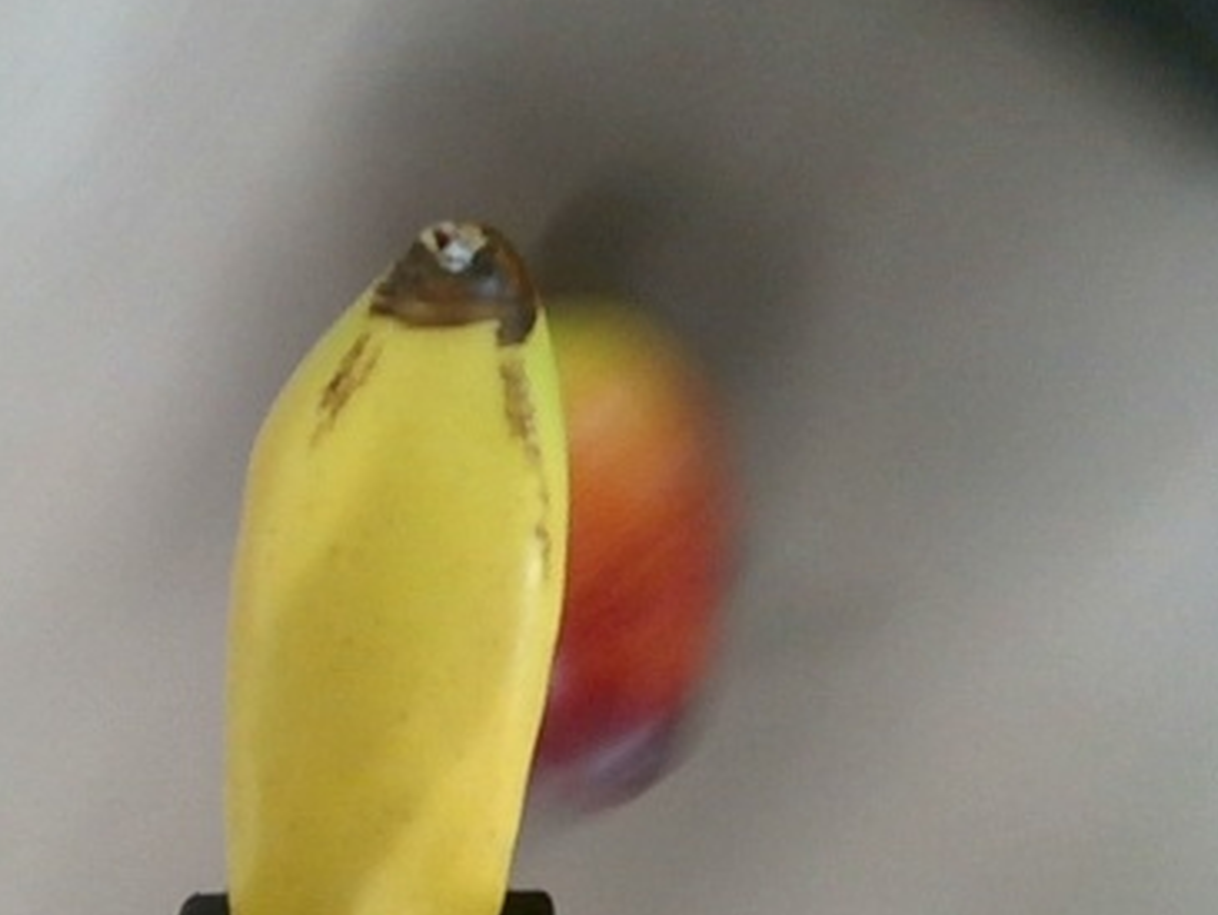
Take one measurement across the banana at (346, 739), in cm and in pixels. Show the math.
Physical size ~ 3.4 cm
Opposite edges: (229, 731), (531, 752)
Size in the image = sqrt((531 - 229)**2 + (752 - 731)**2) = 303 px
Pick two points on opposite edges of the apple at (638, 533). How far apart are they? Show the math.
Physical size ~ 12.0 cm
Opposite edges: (632, 798), (643, 315)
Size in the image = sqrt((643 - 632)**2 + (798 - 315)**2) = 483 px
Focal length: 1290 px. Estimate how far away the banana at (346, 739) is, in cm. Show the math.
Distance from the camera = focal length * physical size / size in the image = 1290 * 3.4 / 303 = 14.5 cm
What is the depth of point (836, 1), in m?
0.300
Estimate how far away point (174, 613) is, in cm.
33.6
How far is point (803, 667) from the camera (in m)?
0.369
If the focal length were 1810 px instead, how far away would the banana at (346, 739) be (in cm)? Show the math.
Distance from the camera = focal length * physical size / size in the image = 1810 * 3.4 / 303 = 20.3 cm
